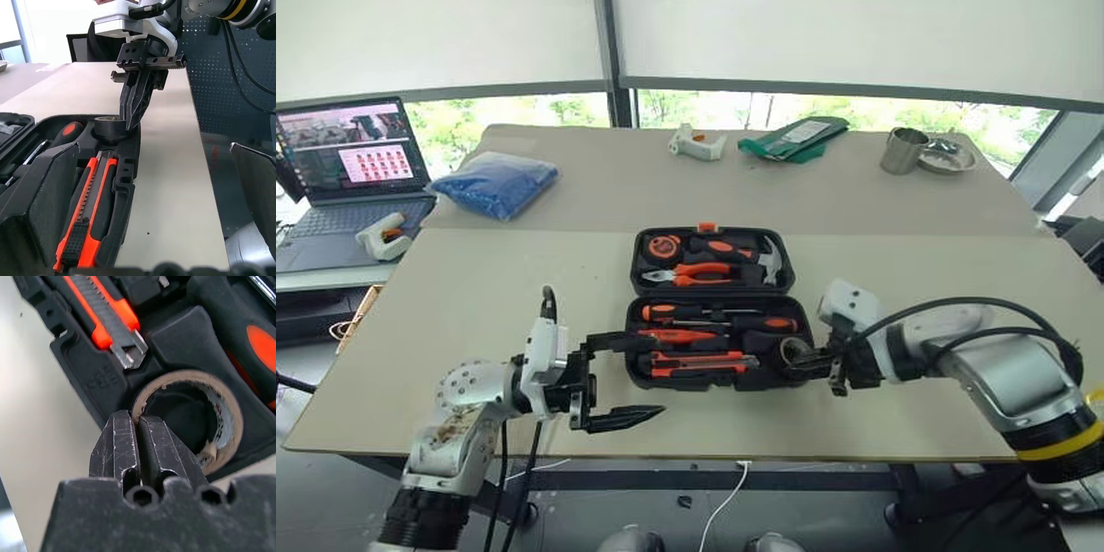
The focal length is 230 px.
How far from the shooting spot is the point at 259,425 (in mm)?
115

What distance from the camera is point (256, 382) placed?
12.4cm

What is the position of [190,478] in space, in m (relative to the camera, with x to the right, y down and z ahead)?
(0.014, 0.017, 0.063)

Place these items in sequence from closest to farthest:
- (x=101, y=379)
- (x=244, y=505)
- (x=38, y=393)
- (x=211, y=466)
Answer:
(x=244, y=505) < (x=211, y=466) < (x=101, y=379) < (x=38, y=393)

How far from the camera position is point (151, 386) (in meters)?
0.104

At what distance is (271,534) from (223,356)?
0.098m

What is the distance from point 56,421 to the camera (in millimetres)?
147

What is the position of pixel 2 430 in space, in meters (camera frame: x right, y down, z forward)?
(-0.094, 0.011, 0.148)

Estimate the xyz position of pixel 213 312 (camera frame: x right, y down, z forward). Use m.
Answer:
(0.043, -0.058, 0.132)

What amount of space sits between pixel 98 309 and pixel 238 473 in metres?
0.123

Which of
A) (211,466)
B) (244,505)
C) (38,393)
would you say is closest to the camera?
(244,505)

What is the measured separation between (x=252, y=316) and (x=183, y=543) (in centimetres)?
12.8

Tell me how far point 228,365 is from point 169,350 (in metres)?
0.031

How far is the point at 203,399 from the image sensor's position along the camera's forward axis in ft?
0.380

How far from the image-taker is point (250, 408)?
0.384ft

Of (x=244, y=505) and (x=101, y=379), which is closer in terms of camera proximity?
(x=244, y=505)

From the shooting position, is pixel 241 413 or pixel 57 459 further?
pixel 57 459

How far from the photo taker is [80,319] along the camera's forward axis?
0.136 meters

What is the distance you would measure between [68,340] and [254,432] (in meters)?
0.110

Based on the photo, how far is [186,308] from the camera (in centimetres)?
13.8

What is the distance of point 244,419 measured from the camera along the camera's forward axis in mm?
116

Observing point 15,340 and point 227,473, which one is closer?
point 227,473

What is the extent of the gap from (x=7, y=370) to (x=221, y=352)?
14.4cm
